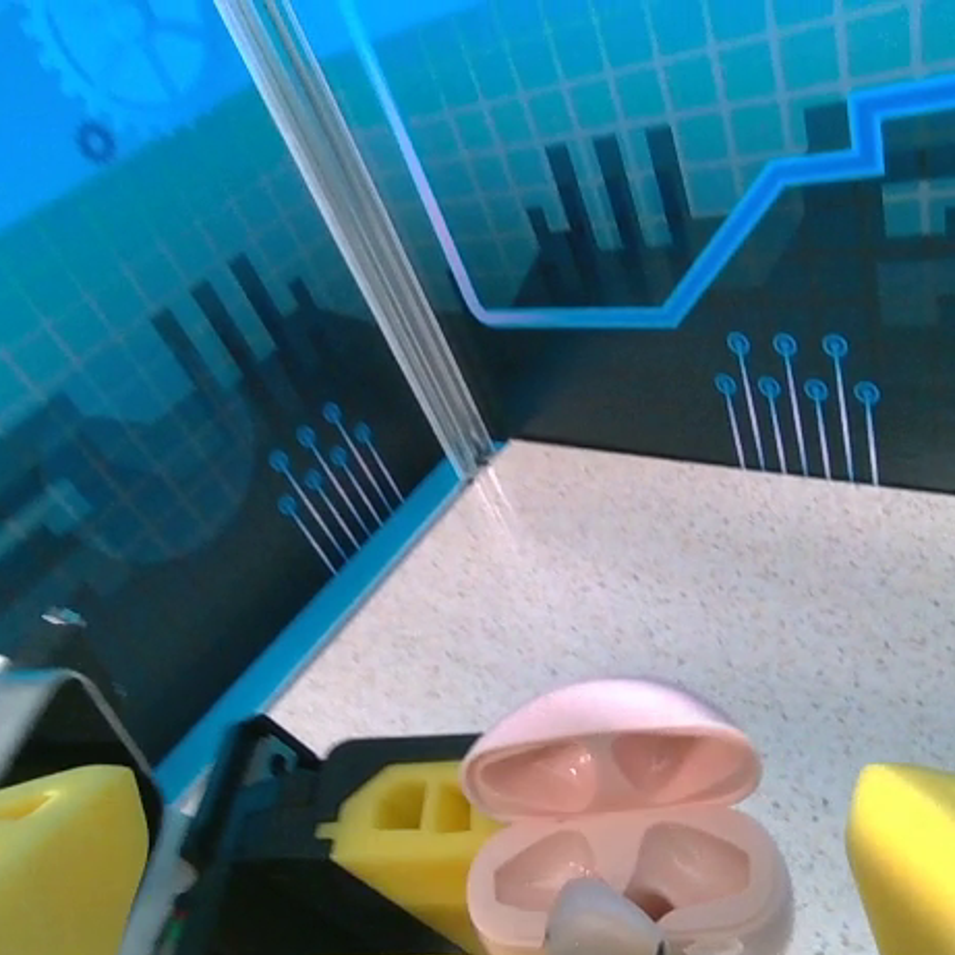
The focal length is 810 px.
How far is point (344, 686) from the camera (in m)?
0.69
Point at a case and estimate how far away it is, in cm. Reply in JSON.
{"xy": [645, 829], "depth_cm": 12.6}
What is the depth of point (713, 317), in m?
0.62
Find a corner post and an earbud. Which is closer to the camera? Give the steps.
Corner post: pixel (378, 311), depth: about 80.5 cm
Earbud: pixel (605, 937), depth: about 10.9 cm
Comparison: 10.9 < 80.5
Closer to the camera: earbud
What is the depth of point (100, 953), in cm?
8.5
